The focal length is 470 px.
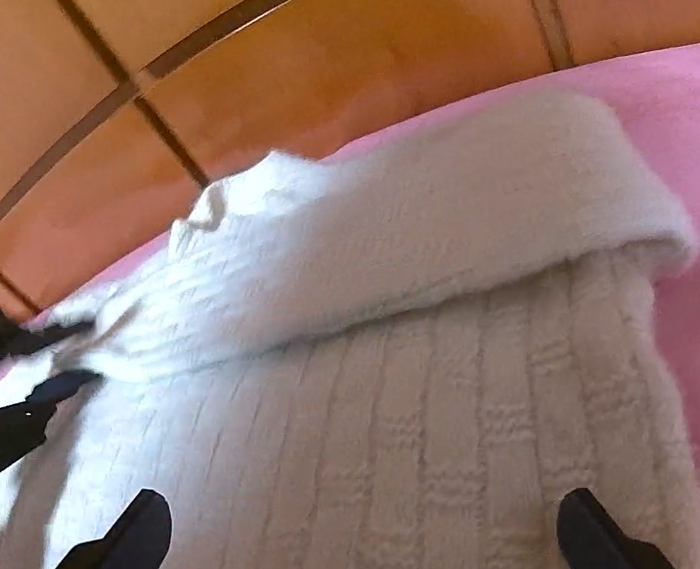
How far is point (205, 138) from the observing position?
18.22 inches

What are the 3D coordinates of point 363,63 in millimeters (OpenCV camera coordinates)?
(12, -210, 413)

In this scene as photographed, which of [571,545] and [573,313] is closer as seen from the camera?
[571,545]

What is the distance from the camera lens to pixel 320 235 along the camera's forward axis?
0.258 m

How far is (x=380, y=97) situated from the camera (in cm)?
43.7

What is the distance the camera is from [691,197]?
0.183m

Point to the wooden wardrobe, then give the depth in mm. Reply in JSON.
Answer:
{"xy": [132, 4], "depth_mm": 358}

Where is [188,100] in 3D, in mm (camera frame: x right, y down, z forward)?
(-161, -191, 433)

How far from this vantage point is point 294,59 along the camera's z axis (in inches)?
16.15

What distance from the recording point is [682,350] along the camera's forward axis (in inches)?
5.23

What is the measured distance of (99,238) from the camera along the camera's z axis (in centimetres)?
54.0

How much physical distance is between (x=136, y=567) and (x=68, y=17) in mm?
493

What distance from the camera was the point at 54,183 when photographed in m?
0.483

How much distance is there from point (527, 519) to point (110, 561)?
0.105 meters

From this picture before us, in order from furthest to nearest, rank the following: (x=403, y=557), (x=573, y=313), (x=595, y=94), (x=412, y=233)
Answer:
(x=595, y=94)
(x=412, y=233)
(x=573, y=313)
(x=403, y=557)

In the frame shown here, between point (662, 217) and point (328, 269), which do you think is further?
point (328, 269)

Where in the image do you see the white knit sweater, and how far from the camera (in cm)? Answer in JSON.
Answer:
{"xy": [399, 500], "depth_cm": 13.7}

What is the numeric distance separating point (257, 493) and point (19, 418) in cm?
23.0

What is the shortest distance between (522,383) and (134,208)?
0.499 m
